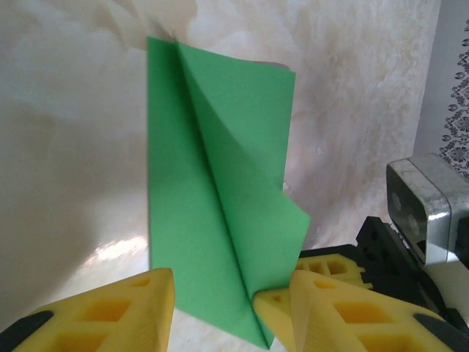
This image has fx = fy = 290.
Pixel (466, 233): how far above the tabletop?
Approximately 3.8 inches

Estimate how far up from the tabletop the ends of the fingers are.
Approximately 1.6 inches

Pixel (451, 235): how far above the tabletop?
Approximately 3.6 inches

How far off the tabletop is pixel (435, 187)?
Approximately 3.3 inches

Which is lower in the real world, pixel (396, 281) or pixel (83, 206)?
Pixel (83, 206)

